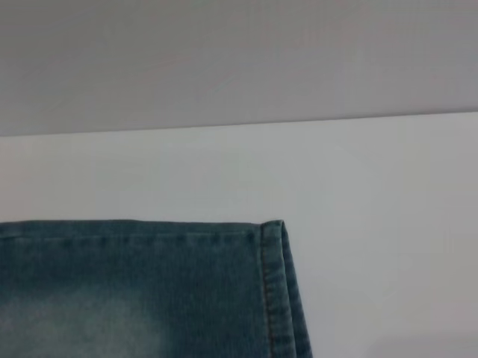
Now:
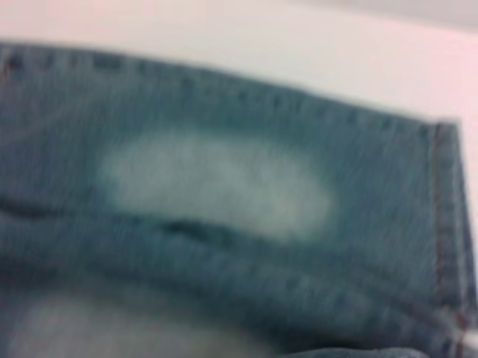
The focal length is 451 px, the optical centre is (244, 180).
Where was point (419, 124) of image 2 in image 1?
[245, 228]
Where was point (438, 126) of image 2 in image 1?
[262, 225]
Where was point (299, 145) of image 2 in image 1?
[128, 282]
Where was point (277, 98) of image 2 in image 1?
[104, 235]
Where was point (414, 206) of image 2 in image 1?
[246, 322]
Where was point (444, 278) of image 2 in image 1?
out of view
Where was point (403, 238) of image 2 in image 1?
out of view
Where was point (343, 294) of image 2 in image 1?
out of view
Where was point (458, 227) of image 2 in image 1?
[291, 333]
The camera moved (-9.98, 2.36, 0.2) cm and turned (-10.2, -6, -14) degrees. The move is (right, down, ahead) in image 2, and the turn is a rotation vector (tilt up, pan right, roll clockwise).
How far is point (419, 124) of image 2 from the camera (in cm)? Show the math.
Same point in image 1: (245, 228)
Lens distortion: small
Corrected for the turn = (245, 228) rotated by (10.2, 6, 14) degrees = (290, 153)
Disparity in x = 290 - 419 = -129 px
Pixels from centre = 290 - 244 = 46 px
Depth = (focal length * move right - pixels from centre * move ahead) / disparity = (451 * (-9.98) - 46 * 0.2) / (-129) = (-4500.98 - 9.2) / (-129) = -4510.18 / (-129) = 35.0 cm
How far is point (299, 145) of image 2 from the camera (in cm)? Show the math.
Same point in image 1: (128, 282)
Lens distortion: small
Corrected for the turn = (128, 282) rotated by (10.2, 6, 14) degrees = (168, 175)
Disparity in x = 168 - 299 = -131 px
Pixels from centre = 168 - 244 = -76 px
Depth = (focal length * move right - pixels from centre * move ahead) / disparity = (451 * (-9.98) - (-76) * 0.2) / (-131) = (-4500.98 - (-15.2)) / (-131) = -4485.78 / (-131) = 34.2 cm
